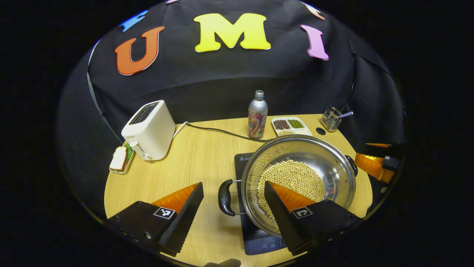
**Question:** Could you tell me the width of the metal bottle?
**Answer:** From the image, the width of the metal bottle is estimated at 2.2 inches.

